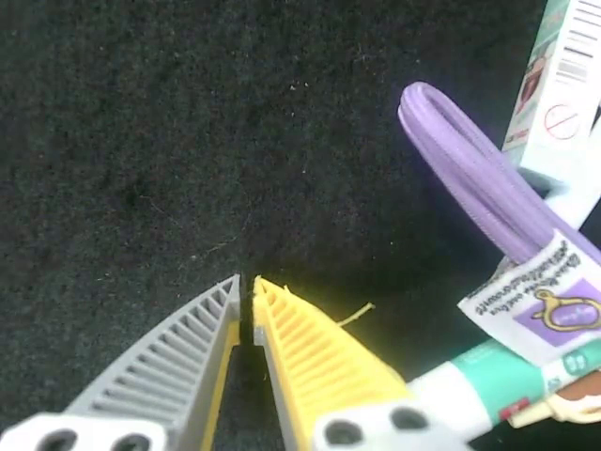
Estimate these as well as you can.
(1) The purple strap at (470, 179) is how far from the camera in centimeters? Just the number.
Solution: 10.6
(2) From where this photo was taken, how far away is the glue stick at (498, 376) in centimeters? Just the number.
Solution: 11.7
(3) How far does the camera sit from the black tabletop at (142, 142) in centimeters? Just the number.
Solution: 14.3
